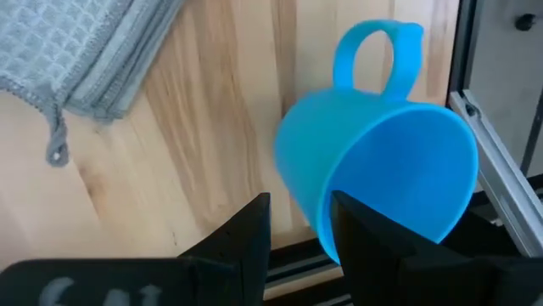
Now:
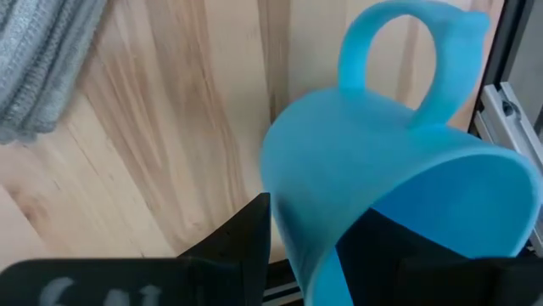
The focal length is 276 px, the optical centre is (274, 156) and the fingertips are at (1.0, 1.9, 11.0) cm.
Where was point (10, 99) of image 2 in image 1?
[104, 90]
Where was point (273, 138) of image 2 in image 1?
[283, 129]
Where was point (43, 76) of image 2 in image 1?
[126, 75]
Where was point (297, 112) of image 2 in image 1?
[301, 107]
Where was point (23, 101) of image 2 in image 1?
[111, 92]
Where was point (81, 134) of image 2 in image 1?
[139, 124]
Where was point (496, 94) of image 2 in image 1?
[460, 99]
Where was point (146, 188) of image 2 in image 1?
[183, 171]
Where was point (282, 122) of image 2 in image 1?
[290, 115]
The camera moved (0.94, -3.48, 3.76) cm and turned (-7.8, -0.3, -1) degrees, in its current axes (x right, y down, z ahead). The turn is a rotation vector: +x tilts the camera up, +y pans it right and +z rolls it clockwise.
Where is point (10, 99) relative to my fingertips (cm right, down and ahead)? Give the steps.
Same point in image 1: (104, 90)
Lens distortion: small
Without the rotation = (104, 90) rotated by (7.8, 0.3, 1) degrees = (100, 46)
Disparity in x = 100 − 10 = 90 px
Pixels from centre = 100 − 274 = -174 px
Depth = (focal length × move right − pixels from centre × move ahead) / disparity = (276 × 0.94 − (-174) × 3.76) / 90 = (259.44 − (-654.24)) / 90 = 913.68 / 90 = 10.2 cm
Right of the camera = (x − centre x) × depth / focal length = (10 − 274) × 10.2 / 276 = -9.8 cm
Down from the camera = (y − centre y) × depth / focal length = (99 − 156) × 10.2 / 276 = -2.1 cm
Offset = (right, down, depth) − fingertips = (-9.8, -2.1, 10.2) − (1.0, 1.9, 11.0) = (-10.8, -4.0, -0.8) cm
Between the fingers? no
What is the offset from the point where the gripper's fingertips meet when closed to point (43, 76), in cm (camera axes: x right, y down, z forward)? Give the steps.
Same point in image 1: (126, 75)
Lens distortion: small
Without the rotation = (126, 75) rotated by (7.8, 0.3, 1) degrees = (122, 30)
Disparity in x = 122 − 43 = 79 px
Pixels from centre = 122 − 274 = -152 px
Depth = (focal length × move right − pixels from centre × move ahead) / disparity = (276 × 0.94 − (-152) × 3.76) / 79 = (259.44 − (-571.52)) / 79 = 830.96 / 79 = 10.5 cm
Right of the camera = (x − centre x) × depth / focal length = (43 − 274) × 10.5 / 276 = -8.8 cm
Down from the camera = (y − centre y) × depth / focal length = (76 − 156) × 10.5 / 276 = -3.0 cm
Offset = (right, down, depth) − fingertips = (-8.8, -3.0, 10.5) − (1.0, 1.9, 11.0) = (-9.8, -4.9, -0.5) cm
Between the fingers? no
